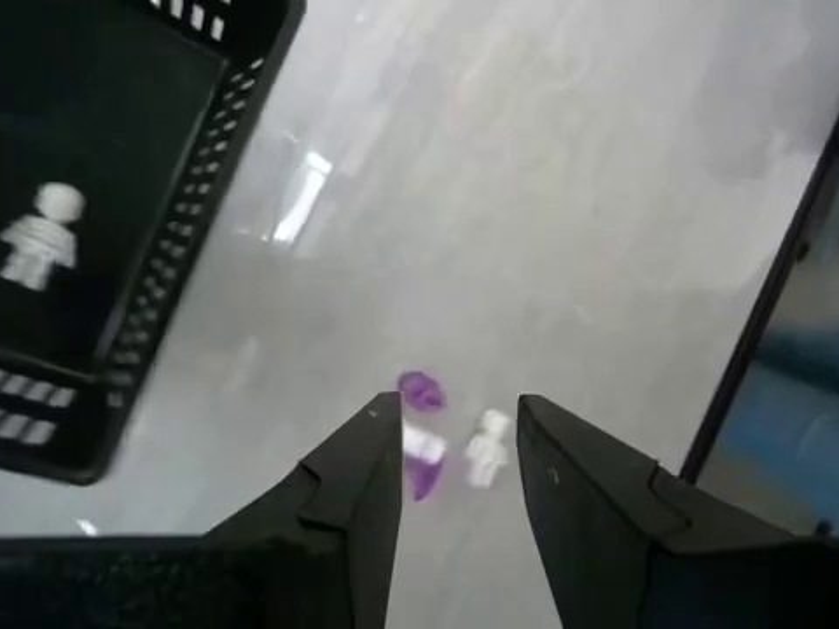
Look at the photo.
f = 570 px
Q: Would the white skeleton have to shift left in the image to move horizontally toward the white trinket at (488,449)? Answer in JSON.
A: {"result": "no"}
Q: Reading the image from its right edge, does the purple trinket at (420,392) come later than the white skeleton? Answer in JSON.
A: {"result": "no"}
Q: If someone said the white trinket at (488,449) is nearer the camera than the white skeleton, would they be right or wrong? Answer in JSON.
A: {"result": "wrong"}
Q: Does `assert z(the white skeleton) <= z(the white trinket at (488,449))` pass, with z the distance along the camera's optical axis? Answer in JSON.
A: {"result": "yes"}
